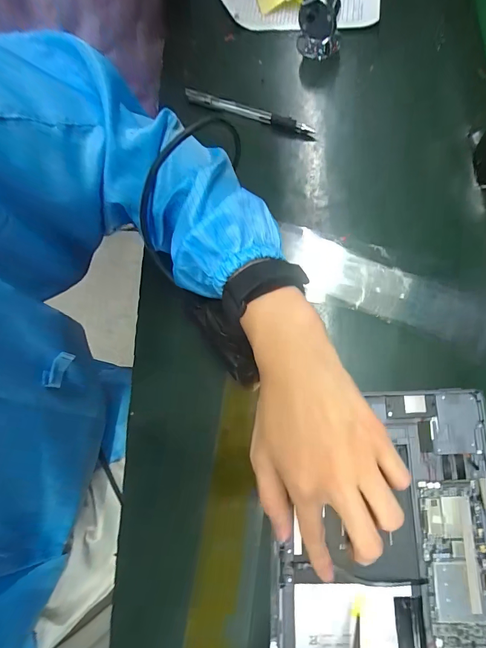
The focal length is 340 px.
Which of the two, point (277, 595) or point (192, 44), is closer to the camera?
point (277, 595)

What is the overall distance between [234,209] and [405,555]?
282mm

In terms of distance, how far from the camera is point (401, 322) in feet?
0.997

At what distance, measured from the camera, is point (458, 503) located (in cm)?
21.6

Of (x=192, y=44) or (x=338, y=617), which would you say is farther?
(x=192, y=44)

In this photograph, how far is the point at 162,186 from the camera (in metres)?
0.301

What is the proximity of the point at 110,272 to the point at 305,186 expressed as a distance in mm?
1006

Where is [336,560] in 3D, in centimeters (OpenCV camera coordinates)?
(6.9, 17.5, 22.0)

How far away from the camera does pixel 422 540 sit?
0.213 meters

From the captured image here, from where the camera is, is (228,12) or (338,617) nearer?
(338,617)

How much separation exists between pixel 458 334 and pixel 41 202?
13.13 inches

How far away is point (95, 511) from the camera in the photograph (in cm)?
35.4

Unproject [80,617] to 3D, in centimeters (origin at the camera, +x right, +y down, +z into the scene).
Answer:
(-15.4, 28.7, 32.6)

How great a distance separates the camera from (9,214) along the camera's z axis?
0.792ft

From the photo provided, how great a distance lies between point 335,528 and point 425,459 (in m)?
0.087

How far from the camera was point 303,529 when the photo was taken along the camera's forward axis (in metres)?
0.211

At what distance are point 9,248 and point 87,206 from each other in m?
0.063

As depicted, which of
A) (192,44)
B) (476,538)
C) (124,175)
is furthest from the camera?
(192,44)

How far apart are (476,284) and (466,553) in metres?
0.240

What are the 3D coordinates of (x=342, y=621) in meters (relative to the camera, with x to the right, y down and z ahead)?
(0.069, 0.211, 0.205)

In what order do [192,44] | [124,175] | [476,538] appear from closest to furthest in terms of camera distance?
[476,538]
[124,175]
[192,44]

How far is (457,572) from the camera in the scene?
20.0cm

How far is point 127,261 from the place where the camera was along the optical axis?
4.112ft
